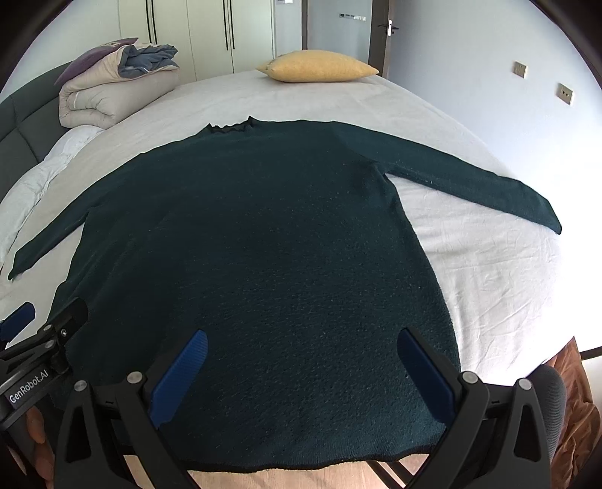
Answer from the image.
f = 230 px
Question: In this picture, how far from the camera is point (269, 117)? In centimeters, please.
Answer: It's about 41.6 cm away.

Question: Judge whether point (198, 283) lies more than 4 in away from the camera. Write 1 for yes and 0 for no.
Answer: 1

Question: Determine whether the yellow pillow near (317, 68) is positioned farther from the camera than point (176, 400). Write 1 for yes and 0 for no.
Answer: 1

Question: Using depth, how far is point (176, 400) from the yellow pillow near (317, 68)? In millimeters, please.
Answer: 914 mm

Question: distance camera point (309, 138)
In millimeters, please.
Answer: It's about 322 mm away.

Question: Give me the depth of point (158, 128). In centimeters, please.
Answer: Depth: 47.8 cm.

